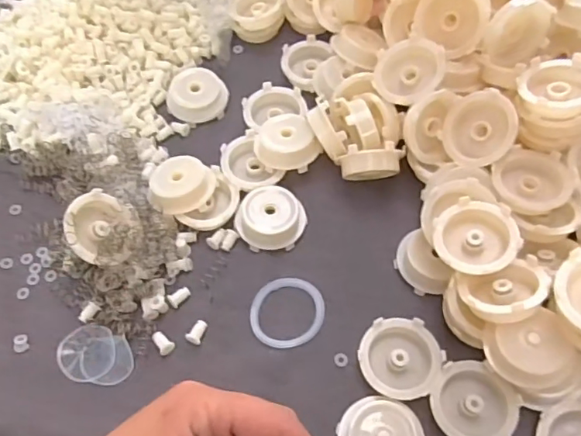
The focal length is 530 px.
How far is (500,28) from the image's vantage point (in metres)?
0.41

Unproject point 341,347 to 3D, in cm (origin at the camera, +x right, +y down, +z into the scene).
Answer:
(3.6, 9.1, 37.2)

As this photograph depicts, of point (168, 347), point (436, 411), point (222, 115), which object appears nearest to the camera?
point (436, 411)

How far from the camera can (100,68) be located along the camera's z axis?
1.657ft

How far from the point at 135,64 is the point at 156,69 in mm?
20

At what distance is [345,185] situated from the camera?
0.45m

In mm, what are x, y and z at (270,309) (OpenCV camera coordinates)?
(-14, 68, 388)

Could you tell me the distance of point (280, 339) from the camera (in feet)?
1.24

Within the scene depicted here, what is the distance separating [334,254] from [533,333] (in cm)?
15.2

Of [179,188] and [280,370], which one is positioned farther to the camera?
[179,188]

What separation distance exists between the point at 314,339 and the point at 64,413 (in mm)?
179

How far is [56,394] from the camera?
361mm

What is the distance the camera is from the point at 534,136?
39.3 centimetres

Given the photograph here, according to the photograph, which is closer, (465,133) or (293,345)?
(293,345)

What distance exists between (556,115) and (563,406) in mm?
192

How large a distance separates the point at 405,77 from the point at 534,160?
0.385 ft

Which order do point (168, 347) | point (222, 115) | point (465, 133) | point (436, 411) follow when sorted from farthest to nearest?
point (222, 115)
point (465, 133)
point (168, 347)
point (436, 411)

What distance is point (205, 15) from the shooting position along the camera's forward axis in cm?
53.5

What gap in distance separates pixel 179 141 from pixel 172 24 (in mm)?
123

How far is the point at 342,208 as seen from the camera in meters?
0.44

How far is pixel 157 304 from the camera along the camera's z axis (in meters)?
0.38

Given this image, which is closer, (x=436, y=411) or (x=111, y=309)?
(x=436, y=411)

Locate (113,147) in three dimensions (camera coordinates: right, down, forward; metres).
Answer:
(-0.145, -0.057, 0.442)
